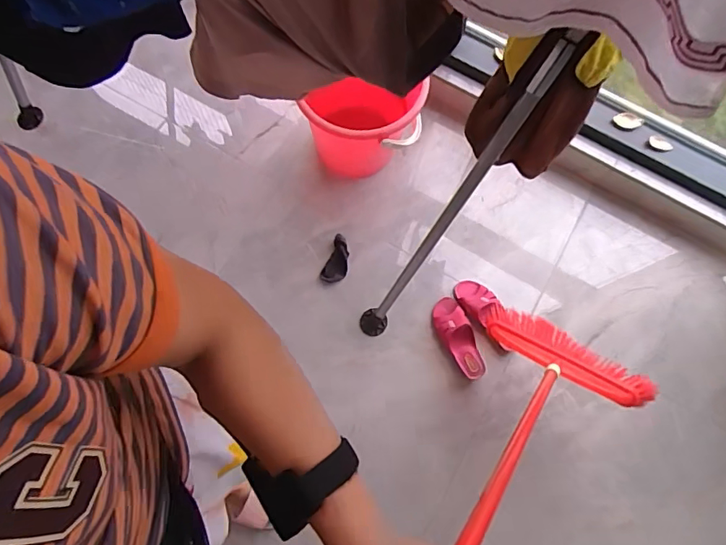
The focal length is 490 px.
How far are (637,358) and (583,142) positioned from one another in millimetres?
667

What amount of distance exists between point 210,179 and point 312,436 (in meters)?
1.279

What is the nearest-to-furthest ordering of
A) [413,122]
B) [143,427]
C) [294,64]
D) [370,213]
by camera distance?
[143,427] < [294,64] < [413,122] < [370,213]

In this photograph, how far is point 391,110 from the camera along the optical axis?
166.9 cm

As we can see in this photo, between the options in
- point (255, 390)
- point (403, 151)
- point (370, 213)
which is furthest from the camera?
point (403, 151)

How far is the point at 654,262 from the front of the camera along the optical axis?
4.876 feet

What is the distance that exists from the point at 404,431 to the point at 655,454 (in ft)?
2.158

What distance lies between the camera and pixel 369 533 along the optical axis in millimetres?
349

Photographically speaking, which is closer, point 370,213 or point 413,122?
point 413,122

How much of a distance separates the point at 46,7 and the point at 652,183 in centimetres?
155.4

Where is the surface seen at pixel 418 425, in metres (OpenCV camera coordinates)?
(0.145, 0.403, 1.279)

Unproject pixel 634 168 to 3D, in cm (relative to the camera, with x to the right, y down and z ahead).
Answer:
(83.3, -31.8, 150.6)

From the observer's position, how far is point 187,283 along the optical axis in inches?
11.98

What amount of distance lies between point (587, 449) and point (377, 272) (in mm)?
722

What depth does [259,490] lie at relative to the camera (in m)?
0.397

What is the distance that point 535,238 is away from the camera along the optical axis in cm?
146.2

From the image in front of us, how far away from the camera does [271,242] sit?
1441mm

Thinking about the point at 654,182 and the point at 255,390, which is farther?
the point at 654,182

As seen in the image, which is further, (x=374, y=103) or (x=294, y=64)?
(x=374, y=103)

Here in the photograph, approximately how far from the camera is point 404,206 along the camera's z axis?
1.493 metres

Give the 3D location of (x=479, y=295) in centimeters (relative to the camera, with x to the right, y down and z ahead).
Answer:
(32.4, 6.3, 136.0)

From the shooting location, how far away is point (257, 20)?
0.355 m

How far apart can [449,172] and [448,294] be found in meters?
0.396
